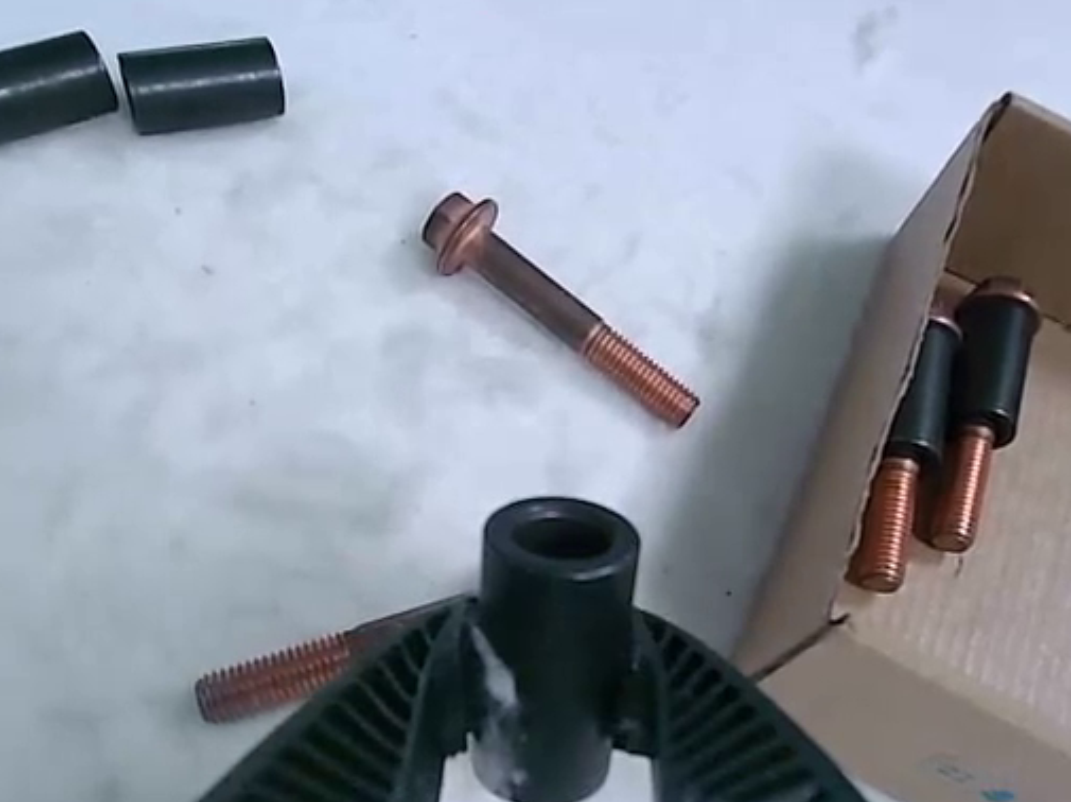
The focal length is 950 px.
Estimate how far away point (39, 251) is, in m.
0.209
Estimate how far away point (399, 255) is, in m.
0.228
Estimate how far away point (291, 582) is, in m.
0.188
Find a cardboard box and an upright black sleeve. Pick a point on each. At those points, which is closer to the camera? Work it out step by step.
Cardboard box: at (838, 474), depth: about 19.4 cm
Upright black sleeve: at (550, 716), depth: about 12.2 cm
Compare the depths: 12.2 < 19.4
Closer: upright black sleeve
